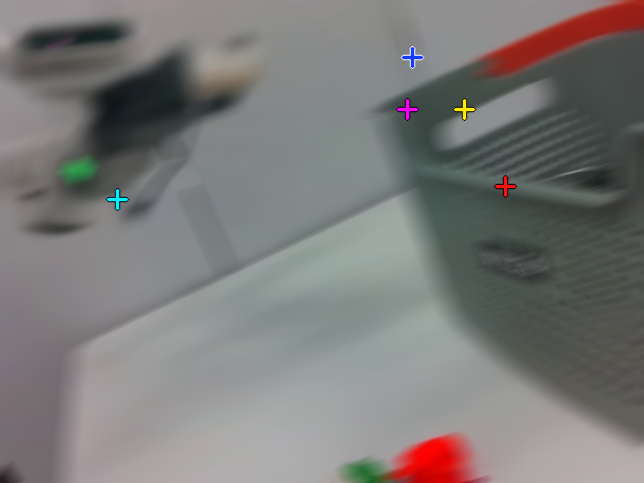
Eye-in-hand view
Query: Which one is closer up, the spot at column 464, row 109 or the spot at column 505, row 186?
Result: the spot at column 505, row 186
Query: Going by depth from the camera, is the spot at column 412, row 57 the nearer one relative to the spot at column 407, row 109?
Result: no
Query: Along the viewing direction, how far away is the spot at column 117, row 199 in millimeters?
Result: 832 mm
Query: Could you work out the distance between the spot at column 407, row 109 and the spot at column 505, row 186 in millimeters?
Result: 192 mm
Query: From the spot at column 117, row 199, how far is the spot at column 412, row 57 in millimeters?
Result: 469 mm
